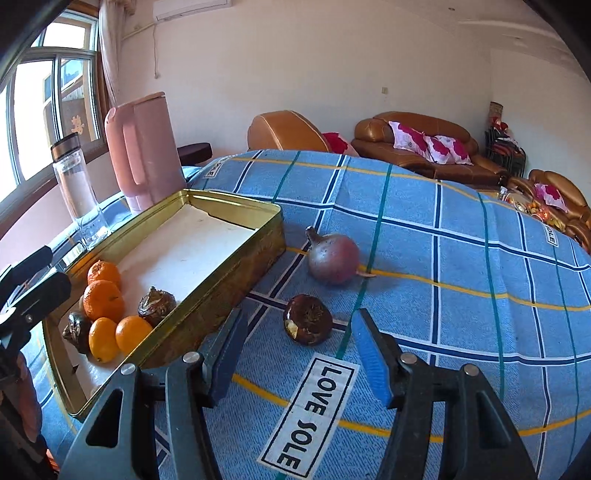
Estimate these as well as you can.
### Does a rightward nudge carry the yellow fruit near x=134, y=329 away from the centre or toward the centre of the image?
Toward the centre

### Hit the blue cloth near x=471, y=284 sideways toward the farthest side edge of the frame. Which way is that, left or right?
Left

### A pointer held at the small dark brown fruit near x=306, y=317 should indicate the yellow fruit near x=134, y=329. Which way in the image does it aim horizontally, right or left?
Left

